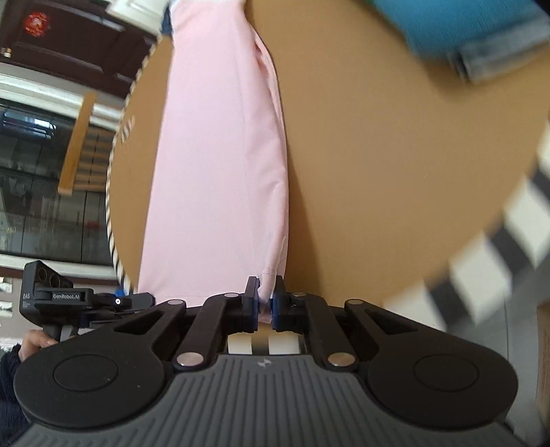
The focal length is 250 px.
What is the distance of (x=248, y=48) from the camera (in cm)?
22.3

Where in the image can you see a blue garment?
[457, 31]

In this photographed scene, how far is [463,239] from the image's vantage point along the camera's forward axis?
0.360ft

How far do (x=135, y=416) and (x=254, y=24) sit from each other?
14.56 inches

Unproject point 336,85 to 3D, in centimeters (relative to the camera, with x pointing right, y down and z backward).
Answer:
(5.6, -11.0, -17.4)

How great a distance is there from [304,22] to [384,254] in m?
0.238

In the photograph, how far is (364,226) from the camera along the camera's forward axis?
151 mm

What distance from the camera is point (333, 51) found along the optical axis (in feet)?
0.586

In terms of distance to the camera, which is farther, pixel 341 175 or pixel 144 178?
pixel 144 178

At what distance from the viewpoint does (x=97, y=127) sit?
6.031 ft

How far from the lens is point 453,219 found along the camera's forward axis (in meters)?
0.115

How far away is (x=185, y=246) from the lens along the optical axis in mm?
235

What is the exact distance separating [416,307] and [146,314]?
134 millimetres

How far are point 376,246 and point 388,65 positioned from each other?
0.435 feet

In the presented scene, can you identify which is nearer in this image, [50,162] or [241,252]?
[241,252]

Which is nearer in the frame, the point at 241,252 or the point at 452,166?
the point at 452,166

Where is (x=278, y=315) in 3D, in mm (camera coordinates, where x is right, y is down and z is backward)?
(5, 34, -95)

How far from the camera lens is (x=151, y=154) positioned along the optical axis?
371 millimetres
